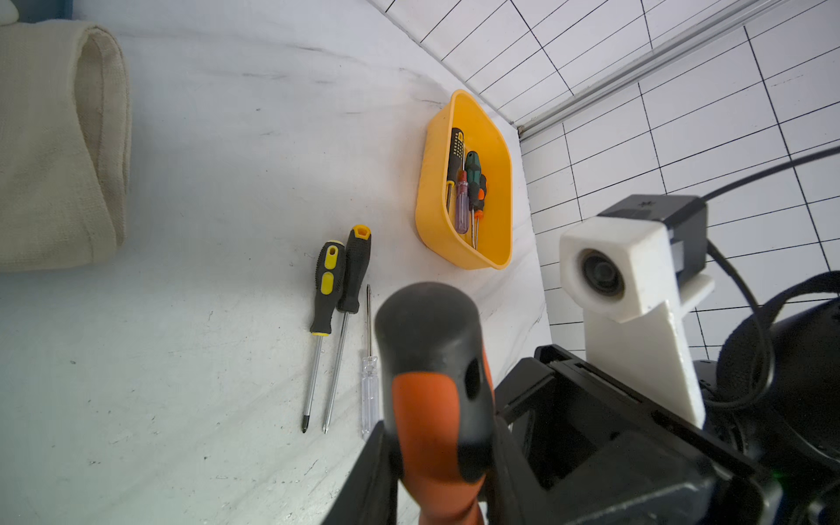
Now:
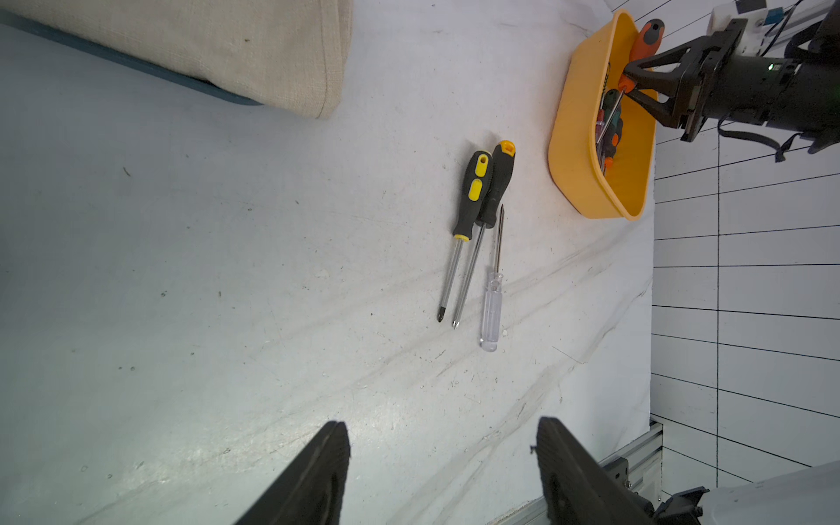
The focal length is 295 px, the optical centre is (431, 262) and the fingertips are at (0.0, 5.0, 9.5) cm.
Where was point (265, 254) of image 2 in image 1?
[18, 444]
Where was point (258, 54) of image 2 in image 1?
out of view
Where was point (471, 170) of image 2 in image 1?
[321, 264]
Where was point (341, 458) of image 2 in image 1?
out of view
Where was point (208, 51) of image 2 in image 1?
out of view
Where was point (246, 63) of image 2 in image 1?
out of view
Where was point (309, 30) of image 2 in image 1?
[41, 176]
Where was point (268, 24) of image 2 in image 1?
out of view
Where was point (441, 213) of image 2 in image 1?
[294, 313]
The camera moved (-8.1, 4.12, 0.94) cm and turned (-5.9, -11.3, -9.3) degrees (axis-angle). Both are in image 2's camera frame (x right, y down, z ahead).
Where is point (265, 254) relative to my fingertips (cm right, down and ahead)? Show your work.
In image 1: (18, 444)
Lens distortion: small
Without the rotation = (18, 444) rotated by (5.9, 11.3, 9.3) degrees = (151, 325)
Parallax in x = 151 - 265 = -114 px
Pixels from centre = 151 - 431 = -280 px
Depth = (focal length × move right - pixels from centre × move ahead) / parallax = (295 × (-8.1) - (-280) × 0.94) / (-114) = (-2389.5 - (-263.2)) / (-114) = -2126.3 / (-114) = 18.7 cm
Right of the camera = (x - centre x) × depth / focal length = (265 - 431) × 18.7 / 295 = -10.5 cm
Down from the camera = (y - centre y) × depth / focal length = (254 - 262) × 18.7 / 295 = -0.5 cm
Offset = (right, down, depth) - fingertips = (-10.5, -0.5, 18.7) - (0.0, 5.0, 9.5) = (-10.5, -5.5, 9.2) cm
Would the fingertips close on that exact spot? no
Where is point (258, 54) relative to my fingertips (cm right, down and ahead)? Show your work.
In image 1: out of view, so can't triangulate
Depth ≈ 16.9 cm
Right of the camera ≈ -10.0 cm
Down from the camera ≈ -11.2 cm
Offset = (right, down, depth) - fingertips = (-10.0, -11.2, 16.9) - (0.0, 5.0, 9.5) = (-10.0, -16.2, 7.4) cm
Would the fingertips close on that exact spot? no
